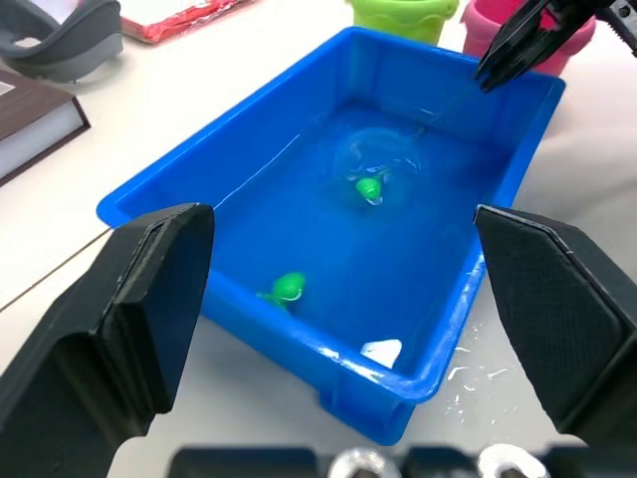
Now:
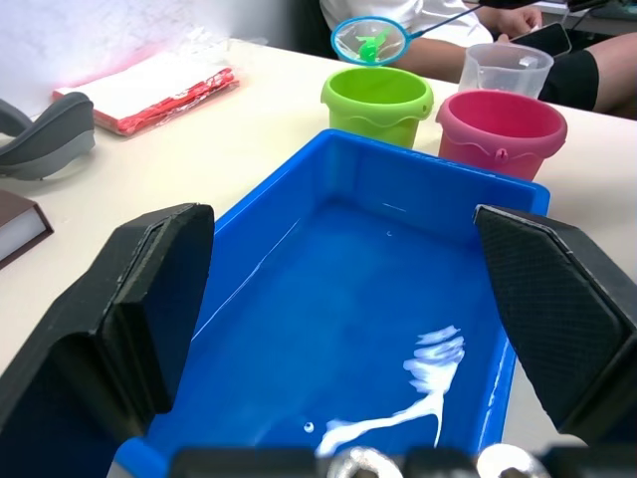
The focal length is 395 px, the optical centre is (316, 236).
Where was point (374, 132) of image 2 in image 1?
[397, 33]
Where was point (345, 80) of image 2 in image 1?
out of view
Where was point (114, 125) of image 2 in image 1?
[141, 32]
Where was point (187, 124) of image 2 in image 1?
[211, 34]
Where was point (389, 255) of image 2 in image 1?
[405, 152]
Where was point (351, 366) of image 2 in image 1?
[363, 242]
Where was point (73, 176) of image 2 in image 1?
[103, 81]
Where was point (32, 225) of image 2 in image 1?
[71, 119]
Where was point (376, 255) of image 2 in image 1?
[392, 152]
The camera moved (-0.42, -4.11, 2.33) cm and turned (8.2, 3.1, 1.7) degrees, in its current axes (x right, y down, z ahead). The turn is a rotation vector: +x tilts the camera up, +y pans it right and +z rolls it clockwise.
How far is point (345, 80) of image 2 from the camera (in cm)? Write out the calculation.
Same point in image 1: out of view, so can't triangulate
Estimated depth ≈ 42.4 cm
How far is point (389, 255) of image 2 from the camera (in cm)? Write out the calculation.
Same point in image 1: (405, 152)
Lens distortion: small
With the camera's turn undone = (405, 152) rotated by (-8.2, -3.1, -1.7) degrees = (380, 208)
Shift in y = 208 - 255 = -47 px
Pixels from centre = 208 - 236 = -28 px
Depth = (focal length * move down - pixels from centre * move ahead) / shift = (395 * (-4.11) - (-28) * 2.33) / (-47) = (-1623.45 - (-65.24)) / (-47) = -1558.21 / (-47) = 33.2 cm
